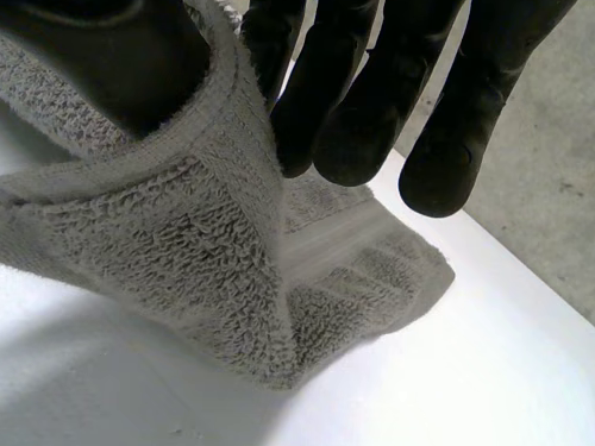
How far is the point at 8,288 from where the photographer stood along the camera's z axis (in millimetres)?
166

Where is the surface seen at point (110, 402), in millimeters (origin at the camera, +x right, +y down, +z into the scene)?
(-64, 62, 159)

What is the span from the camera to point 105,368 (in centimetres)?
16.7

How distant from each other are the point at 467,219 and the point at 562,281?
0.145 metres

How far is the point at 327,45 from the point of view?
0.134 meters

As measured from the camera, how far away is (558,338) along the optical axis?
482 millimetres

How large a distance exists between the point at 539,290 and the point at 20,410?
22.55 inches

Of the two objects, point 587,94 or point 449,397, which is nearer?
point 449,397

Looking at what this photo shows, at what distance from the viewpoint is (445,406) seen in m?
0.272

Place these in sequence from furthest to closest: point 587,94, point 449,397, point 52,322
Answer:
point 587,94 → point 449,397 → point 52,322

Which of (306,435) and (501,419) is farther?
(501,419)

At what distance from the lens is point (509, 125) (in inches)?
23.49

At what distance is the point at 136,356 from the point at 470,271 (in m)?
0.371

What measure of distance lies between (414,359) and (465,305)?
0.421 ft

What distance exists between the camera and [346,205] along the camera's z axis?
38.2 centimetres

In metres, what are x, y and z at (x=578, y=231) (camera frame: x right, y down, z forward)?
(0.352, 0.010, 0.592)

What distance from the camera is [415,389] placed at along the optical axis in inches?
10.46

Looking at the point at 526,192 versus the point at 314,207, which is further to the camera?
the point at 526,192

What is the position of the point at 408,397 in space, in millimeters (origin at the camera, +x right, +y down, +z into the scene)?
(60, 95, 257)

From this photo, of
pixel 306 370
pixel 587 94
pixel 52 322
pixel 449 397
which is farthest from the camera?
pixel 587 94

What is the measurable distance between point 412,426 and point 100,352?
16.0 cm

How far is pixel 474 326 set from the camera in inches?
14.74

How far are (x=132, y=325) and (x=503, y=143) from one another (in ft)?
1.812
